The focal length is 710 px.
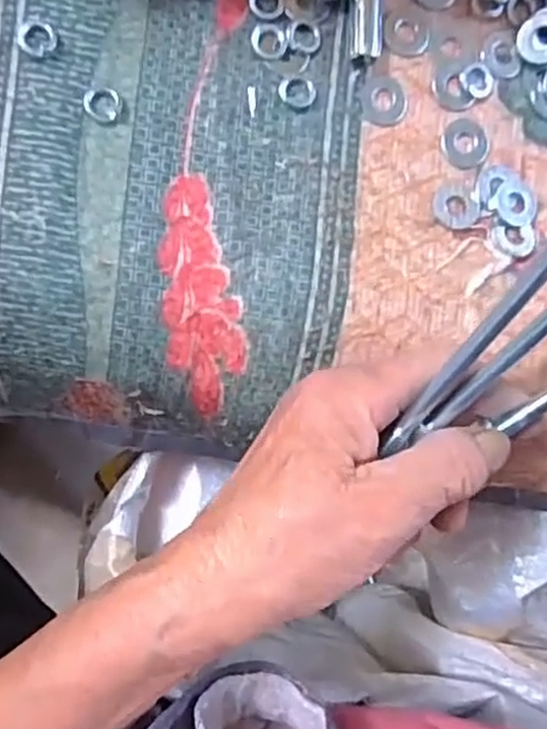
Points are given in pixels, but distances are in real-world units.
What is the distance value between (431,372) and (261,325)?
66mm

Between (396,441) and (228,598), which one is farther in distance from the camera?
(396,441)

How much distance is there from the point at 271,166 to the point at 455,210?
7.3 cm

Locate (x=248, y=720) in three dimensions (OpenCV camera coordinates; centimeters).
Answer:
(-1.1, 15.2, 29.8)

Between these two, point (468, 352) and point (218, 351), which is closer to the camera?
point (468, 352)

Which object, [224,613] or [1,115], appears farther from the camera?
[1,115]

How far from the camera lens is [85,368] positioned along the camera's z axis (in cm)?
26.7

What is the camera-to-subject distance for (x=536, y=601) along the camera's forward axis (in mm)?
407

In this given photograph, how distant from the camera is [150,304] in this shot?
0.846 feet

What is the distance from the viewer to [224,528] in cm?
22.2

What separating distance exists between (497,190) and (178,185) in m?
0.124

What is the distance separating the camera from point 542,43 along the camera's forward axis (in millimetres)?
295

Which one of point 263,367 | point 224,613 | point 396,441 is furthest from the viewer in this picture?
point 263,367

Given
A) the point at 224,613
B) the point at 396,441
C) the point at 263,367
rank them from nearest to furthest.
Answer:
the point at 224,613 < the point at 396,441 < the point at 263,367

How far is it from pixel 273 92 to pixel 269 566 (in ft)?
0.566

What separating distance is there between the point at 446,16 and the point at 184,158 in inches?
4.69

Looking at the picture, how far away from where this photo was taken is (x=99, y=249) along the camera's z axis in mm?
252

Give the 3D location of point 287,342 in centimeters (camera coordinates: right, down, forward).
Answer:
(0.5, -0.8, 27.0)

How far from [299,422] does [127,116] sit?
5.00 inches

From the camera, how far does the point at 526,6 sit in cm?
29.6

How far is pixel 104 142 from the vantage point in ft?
0.839

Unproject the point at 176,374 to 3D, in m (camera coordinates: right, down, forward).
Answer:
(-0.037, 0.004, 0.270)

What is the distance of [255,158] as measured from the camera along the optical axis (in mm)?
269
